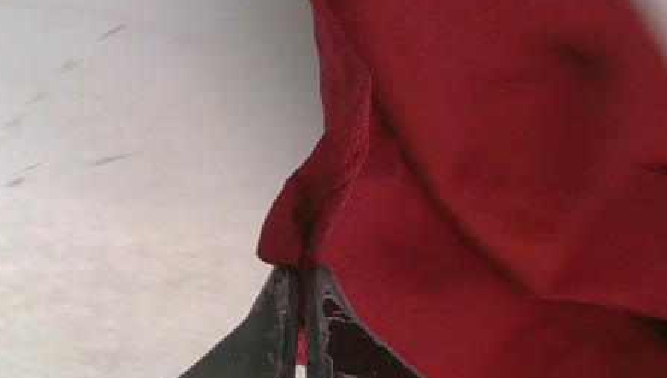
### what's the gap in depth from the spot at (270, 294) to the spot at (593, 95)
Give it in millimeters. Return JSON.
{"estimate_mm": 189}

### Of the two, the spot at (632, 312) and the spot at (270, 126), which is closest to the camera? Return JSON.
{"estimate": "spot at (270, 126)"}

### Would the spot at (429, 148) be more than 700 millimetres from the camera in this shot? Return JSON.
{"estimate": false}

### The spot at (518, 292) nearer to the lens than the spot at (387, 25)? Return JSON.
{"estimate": false}

